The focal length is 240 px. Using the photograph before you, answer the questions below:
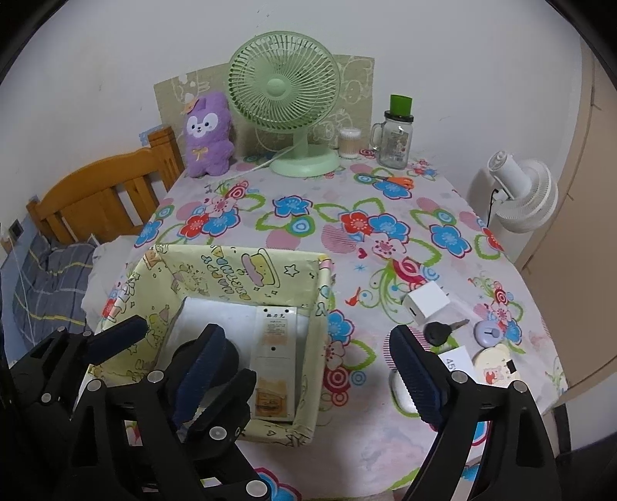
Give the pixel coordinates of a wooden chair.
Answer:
[100,192]

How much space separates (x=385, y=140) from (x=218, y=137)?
0.400 meters

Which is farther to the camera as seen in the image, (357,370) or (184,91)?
(184,91)

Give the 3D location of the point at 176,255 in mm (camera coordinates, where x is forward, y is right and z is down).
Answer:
(222, -136, -9)

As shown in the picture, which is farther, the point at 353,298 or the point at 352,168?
the point at 352,168

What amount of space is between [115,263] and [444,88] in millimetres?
1001

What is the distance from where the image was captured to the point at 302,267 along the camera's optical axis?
0.212 meters

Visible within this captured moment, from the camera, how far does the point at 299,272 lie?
217 millimetres

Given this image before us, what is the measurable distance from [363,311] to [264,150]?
1.770 ft

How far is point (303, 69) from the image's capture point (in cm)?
30.2

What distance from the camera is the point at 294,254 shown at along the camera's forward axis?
0.208 meters

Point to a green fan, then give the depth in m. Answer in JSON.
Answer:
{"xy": [284, 88], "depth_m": 0.322}

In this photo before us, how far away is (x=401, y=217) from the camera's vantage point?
39.1 centimetres

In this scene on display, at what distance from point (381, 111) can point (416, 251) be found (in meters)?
0.453

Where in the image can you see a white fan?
(521, 192)

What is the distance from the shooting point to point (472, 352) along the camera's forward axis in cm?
22.1

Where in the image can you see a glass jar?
(395, 140)

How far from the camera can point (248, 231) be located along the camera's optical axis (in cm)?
38.0

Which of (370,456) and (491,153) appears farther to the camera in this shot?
(491,153)

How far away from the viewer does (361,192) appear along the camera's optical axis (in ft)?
1.473

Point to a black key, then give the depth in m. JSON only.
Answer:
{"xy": [438, 333], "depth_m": 0.240}

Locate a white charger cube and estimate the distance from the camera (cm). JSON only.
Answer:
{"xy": [426, 303], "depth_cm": 24.7}

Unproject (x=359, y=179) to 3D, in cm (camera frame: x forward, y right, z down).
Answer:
(48.7, 11.6, -18.5)
